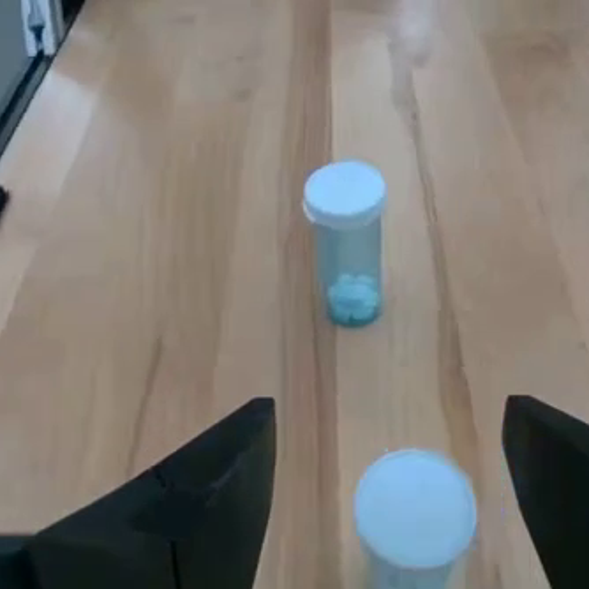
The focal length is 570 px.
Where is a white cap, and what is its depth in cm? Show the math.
Location: (344, 186)
Opposite edges: (304, 194), (385, 194)
Size in the image = 385 - 304 = 81 px
Physical size: about 2.6 cm
Distance = focal length * physical size / size in the image = 570 * 2.6 / 81 = 18.3 cm
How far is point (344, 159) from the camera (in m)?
0.289
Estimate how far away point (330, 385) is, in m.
0.211
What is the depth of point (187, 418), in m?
0.207
